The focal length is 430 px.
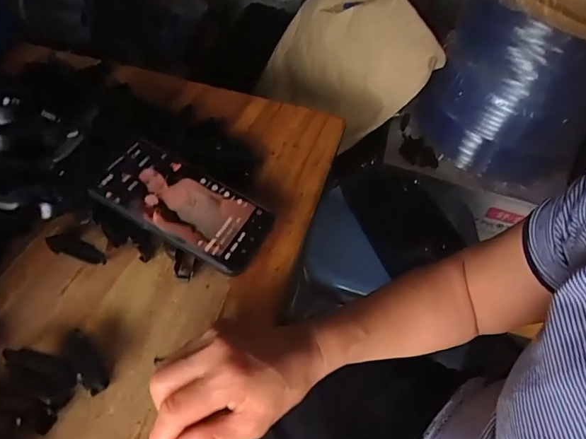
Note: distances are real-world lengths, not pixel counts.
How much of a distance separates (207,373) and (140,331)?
10.3 centimetres

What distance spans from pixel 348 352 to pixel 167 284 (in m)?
0.164

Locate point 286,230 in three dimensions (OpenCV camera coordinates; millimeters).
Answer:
(-7, 11, 438)

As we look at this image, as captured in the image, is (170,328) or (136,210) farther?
(136,210)

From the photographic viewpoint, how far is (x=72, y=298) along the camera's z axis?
14.07 inches

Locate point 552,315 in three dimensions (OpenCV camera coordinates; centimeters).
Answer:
(14.8, 5.5, 24.7)

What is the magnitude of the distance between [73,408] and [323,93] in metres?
0.863

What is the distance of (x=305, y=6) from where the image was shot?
1.108m

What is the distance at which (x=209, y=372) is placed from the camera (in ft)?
0.889

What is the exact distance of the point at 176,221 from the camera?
0.388m

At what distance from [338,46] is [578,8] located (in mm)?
438

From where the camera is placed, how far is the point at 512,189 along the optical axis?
892 millimetres

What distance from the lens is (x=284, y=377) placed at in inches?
11.47

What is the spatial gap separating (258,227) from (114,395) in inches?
7.07

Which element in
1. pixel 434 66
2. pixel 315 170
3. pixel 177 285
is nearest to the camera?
pixel 177 285

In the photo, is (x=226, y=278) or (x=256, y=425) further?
(x=226, y=278)

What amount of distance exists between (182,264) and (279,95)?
87.7 centimetres

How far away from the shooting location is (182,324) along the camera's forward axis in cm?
35.7

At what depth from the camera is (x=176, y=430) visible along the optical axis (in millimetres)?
264

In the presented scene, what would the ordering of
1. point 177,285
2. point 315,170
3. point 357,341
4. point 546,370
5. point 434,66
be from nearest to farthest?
point 546,370, point 357,341, point 177,285, point 315,170, point 434,66

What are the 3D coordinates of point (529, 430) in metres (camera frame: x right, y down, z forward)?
(0.127, 0.114, 0.234)

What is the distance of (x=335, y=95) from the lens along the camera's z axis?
99.2 centimetres

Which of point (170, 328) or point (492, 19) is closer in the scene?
point (170, 328)
